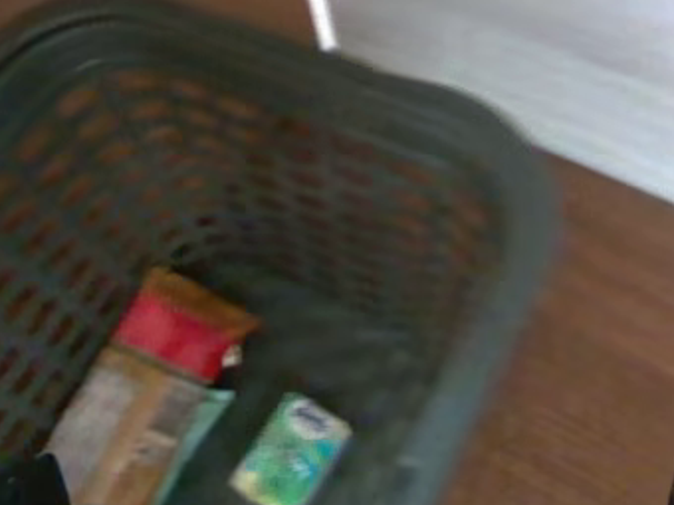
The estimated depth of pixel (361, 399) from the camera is 48.0 cm.
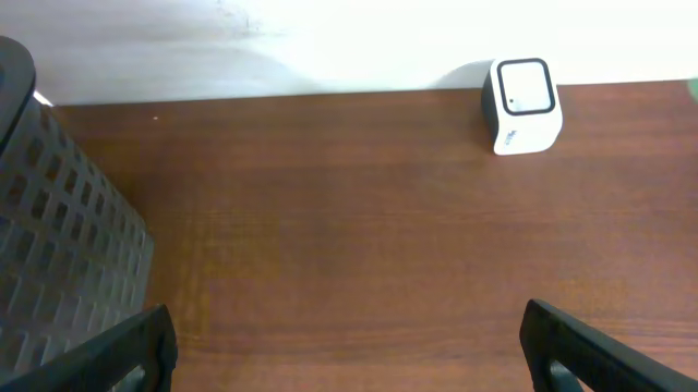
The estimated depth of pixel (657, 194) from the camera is 49.9 cm.
